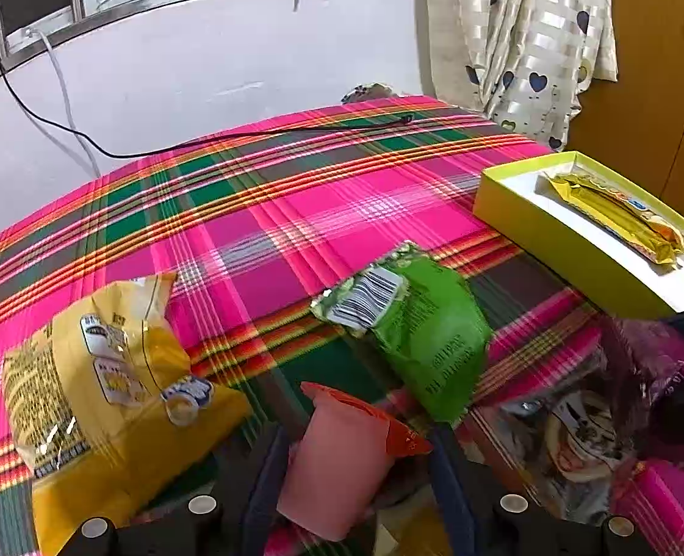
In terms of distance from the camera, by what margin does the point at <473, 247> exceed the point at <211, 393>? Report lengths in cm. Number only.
9.8
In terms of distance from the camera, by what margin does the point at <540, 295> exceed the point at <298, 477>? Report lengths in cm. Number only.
9.7
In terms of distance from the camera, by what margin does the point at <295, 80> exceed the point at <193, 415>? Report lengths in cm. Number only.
50.1
